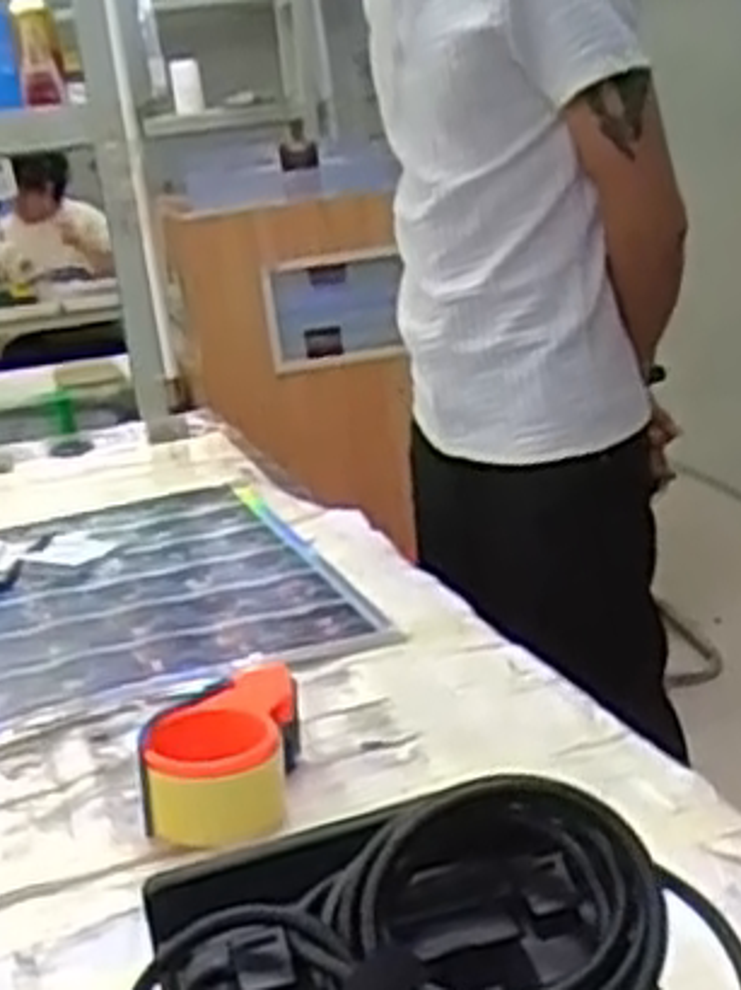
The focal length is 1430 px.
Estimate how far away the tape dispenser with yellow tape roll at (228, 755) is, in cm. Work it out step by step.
Edges: (244, 663), (243, 843)
True span ≈ 11.1 cm
Span in pixels = sqrt((244 - 243)^2 + (843 - 663)^2) = 180 px
Depth = focal length * true span / span in pixels = 1430 * 11.1 / 180 = 88.2 cm
